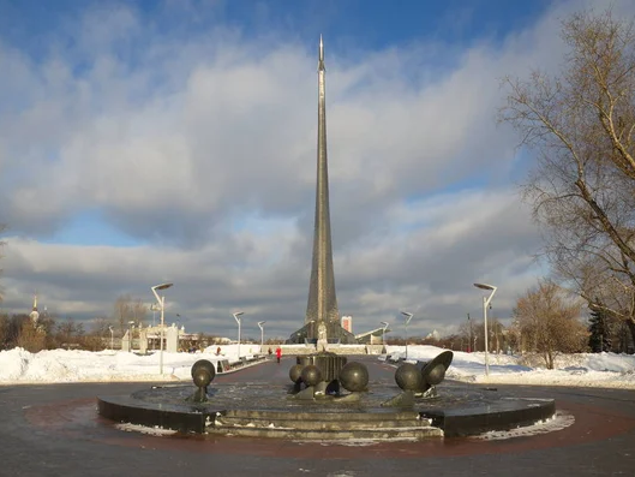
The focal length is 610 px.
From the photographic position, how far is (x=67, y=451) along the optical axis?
8.38 meters

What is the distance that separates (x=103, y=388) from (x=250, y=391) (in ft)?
21.8

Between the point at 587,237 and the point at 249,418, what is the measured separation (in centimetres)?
1734

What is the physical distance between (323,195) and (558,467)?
6383 cm

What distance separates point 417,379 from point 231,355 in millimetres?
47748

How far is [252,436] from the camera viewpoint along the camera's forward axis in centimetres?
994

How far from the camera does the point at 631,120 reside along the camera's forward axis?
2111 cm

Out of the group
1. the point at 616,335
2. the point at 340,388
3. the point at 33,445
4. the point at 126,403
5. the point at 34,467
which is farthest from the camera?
the point at 616,335

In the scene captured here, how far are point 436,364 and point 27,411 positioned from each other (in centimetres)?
904

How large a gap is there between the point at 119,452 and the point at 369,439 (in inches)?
148

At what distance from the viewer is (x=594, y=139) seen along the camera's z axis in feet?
69.8

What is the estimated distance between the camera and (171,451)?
8.53 meters

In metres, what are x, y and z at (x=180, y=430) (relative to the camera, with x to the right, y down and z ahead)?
(-2.33, 3.27, 10.26)

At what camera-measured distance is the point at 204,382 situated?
42.0ft

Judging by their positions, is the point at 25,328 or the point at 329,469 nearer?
the point at 329,469

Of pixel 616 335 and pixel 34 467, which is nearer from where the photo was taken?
pixel 34 467

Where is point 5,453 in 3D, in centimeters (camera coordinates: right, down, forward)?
(-425, 293, 815)

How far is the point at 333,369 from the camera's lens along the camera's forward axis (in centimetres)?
1526

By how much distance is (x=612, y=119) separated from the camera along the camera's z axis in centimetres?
2174

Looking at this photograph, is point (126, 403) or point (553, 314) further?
point (553, 314)

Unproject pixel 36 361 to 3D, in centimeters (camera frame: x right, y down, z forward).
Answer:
(-1216, 530, 2593)

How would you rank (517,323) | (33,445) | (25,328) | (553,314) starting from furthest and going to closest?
(25,328) → (517,323) → (553,314) → (33,445)

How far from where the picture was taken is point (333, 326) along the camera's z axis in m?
71.4
